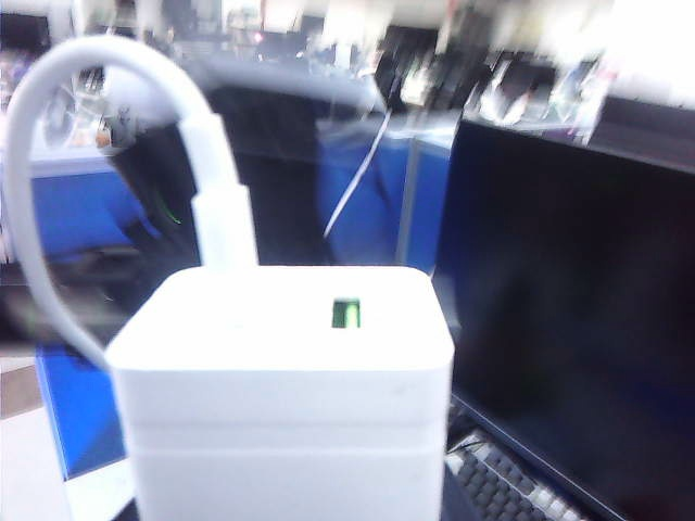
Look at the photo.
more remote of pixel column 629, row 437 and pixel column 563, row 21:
pixel column 563, row 21
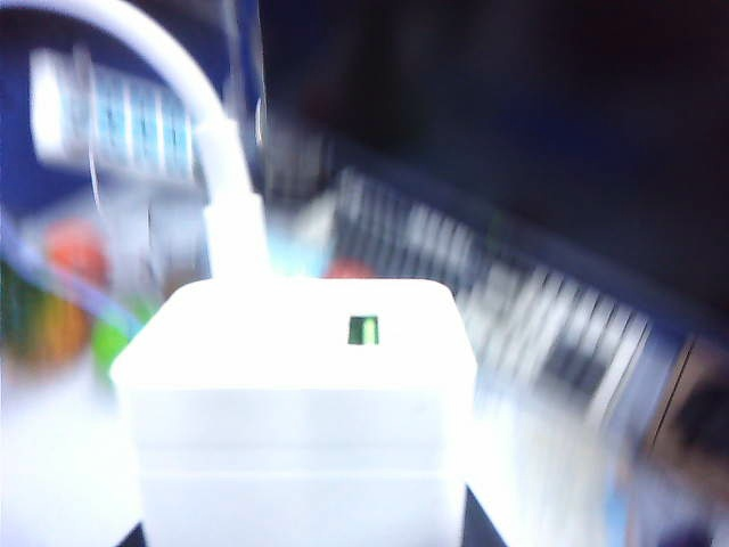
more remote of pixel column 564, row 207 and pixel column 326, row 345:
pixel column 564, row 207
